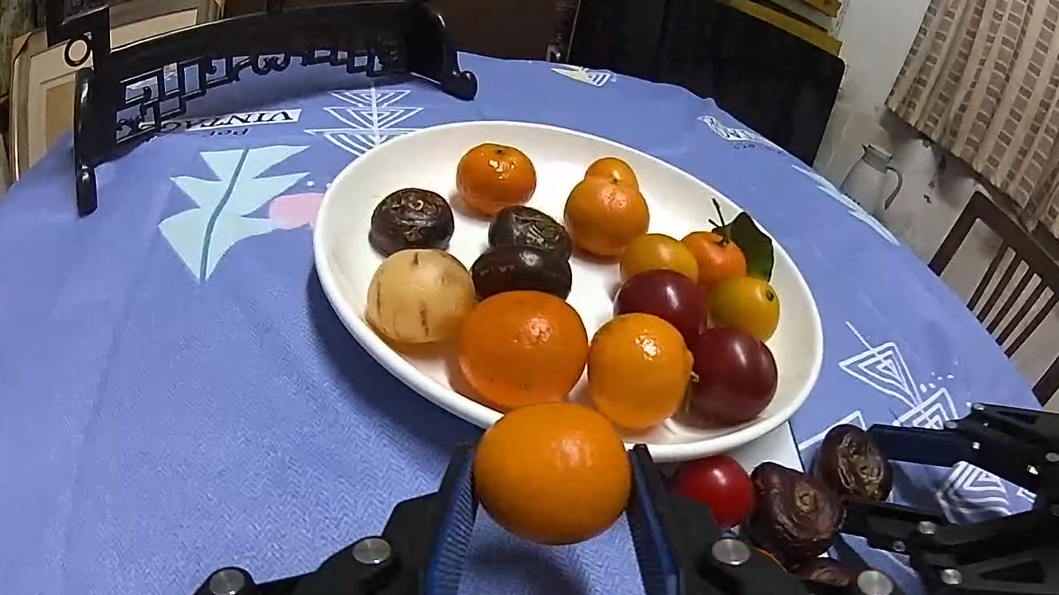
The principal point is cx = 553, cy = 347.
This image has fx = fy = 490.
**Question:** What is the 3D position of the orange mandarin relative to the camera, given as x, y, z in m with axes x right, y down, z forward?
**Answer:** [0.001, 0.028, 0.101]

